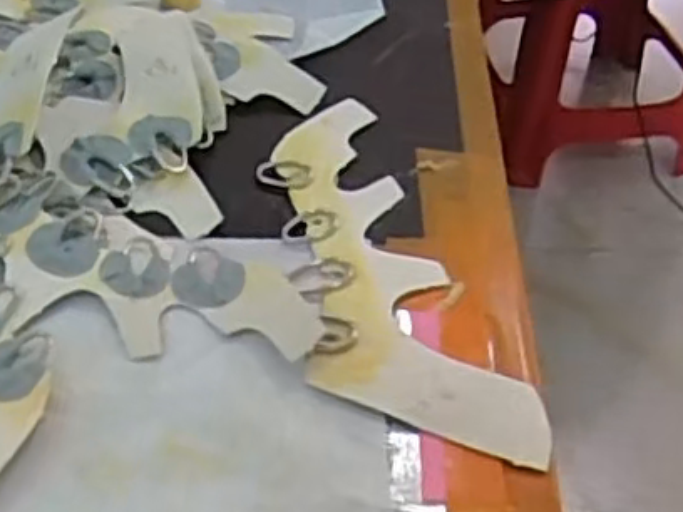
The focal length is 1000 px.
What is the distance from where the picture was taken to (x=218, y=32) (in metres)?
0.594

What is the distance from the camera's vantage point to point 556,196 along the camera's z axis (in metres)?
1.645

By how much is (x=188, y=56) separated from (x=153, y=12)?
61mm

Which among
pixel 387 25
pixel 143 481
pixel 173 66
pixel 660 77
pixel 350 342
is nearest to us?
pixel 143 481

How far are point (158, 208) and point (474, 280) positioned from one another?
0.158 m

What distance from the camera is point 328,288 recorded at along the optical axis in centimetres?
46.1

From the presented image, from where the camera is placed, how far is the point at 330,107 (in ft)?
1.812

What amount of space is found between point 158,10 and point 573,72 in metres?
1.482

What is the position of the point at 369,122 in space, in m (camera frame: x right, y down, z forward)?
(0.015, -0.074, 0.550)

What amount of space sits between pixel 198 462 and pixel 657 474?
3.225 ft

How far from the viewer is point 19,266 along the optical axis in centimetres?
44.8

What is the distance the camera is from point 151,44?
55.0 centimetres

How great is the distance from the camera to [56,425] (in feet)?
1.317

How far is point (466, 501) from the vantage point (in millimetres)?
397

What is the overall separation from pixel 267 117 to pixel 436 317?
0.531ft

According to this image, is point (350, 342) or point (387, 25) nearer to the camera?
point (350, 342)

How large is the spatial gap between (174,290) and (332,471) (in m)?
0.111

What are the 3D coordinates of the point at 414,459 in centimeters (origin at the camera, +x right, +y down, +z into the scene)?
(2.7, 7.8, 40.7)

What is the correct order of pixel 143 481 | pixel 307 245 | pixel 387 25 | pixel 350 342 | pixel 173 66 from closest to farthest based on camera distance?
1. pixel 143 481
2. pixel 350 342
3. pixel 307 245
4. pixel 173 66
5. pixel 387 25

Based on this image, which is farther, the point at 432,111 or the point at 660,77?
the point at 660,77

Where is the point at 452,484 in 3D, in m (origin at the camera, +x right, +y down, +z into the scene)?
(0.041, 0.086, 0.402)

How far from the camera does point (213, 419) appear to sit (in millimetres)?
411

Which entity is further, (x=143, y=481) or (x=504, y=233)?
(x=504, y=233)
